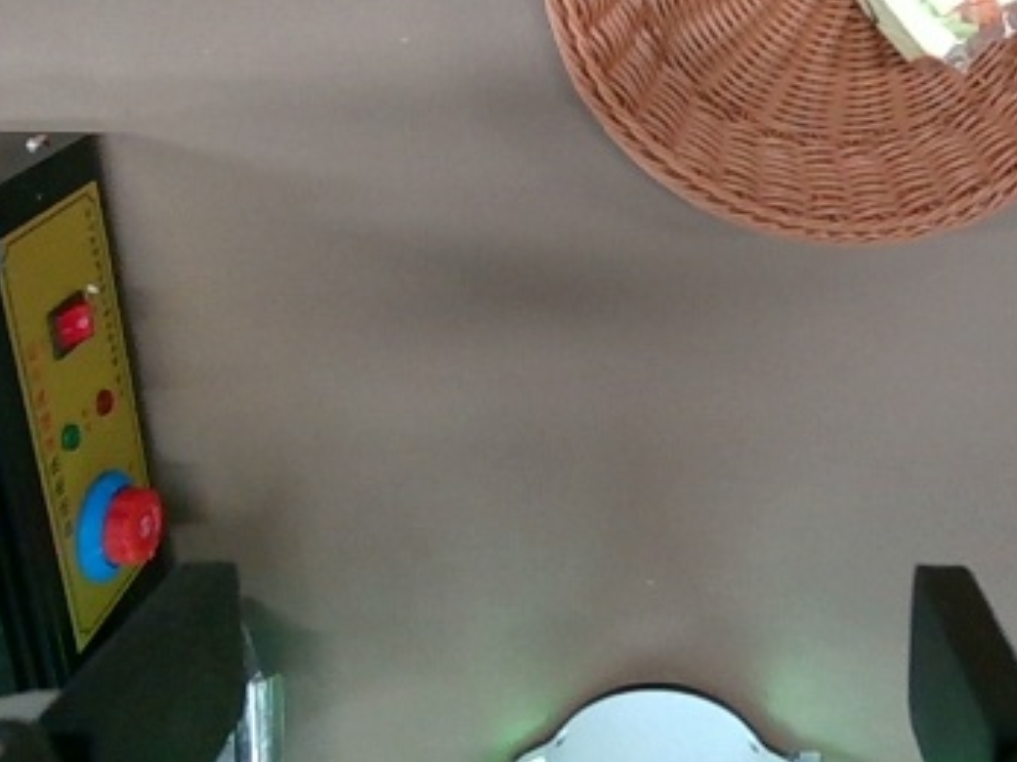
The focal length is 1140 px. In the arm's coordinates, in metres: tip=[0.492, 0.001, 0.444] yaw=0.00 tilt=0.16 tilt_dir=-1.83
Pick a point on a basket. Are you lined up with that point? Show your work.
Basket: pixel (716, 48)
Spot straight below the gripper: (676, 50)
Gap right in the picture ~ 0.020 m
Gap up in the picture ~ 0.001 m
Picture right, in the arm's axes = (cos(yaw), sin(yaw)) = (cos(0.00), sin(0.00)) = (1.000, 0.000)
Picture up, in the arm's axes = (-sin(yaw), cos(yaw)) = (0.000, 1.000)
Move = gap right * picture right + gap up * picture up = 0.020 * (1.000, 0.000) + 0.001 * (0.000, 1.000) = (0.020, 0.001) m
New position = tip + move = (0.492, 0.001) + (0.020, 0.001) = (0.512, 0.002) m
Length of the move = sqrt(0.020**2 + 0.001**2) = 0.02002 m
Lined up (within 0.02 m)? 0.02002 >= 0.02, so no
